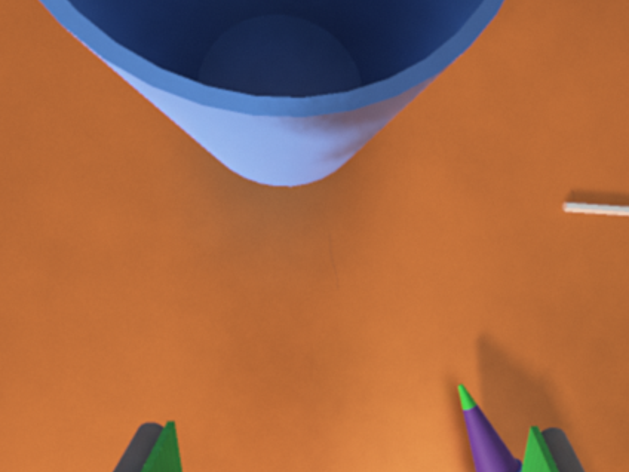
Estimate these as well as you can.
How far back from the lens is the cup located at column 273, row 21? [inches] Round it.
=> From the viewpoint of this photo, the cup located at column 273, row 21 is 7 inches away.
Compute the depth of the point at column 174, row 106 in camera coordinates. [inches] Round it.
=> From the lens, the point at column 174, row 106 is about 4 inches away.
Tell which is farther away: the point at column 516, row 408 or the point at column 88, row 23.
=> Of the point at column 516, row 408 and the point at column 88, row 23, the camera is farther from the point at column 516, row 408.
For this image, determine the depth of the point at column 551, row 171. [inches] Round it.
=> From the viewpoint of this photo, the point at column 551, row 171 is 7 inches away.
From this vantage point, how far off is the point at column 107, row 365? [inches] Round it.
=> In camera coordinates, the point at column 107, row 365 has a depth of 7 inches.
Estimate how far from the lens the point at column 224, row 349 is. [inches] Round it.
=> From the lens, the point at column 224, row 349 is about 7 inches away.
